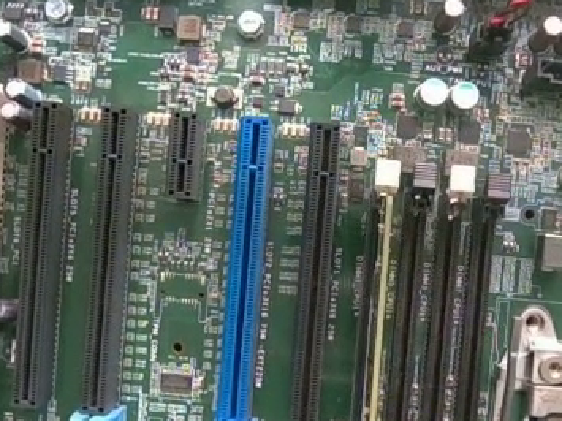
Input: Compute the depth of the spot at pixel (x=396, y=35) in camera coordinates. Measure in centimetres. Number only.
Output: 19.0
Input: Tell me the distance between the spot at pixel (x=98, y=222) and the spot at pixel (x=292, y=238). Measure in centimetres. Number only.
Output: 5.7
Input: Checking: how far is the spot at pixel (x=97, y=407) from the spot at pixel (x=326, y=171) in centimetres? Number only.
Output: 9.5
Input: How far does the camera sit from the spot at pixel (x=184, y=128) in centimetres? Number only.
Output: 18.5
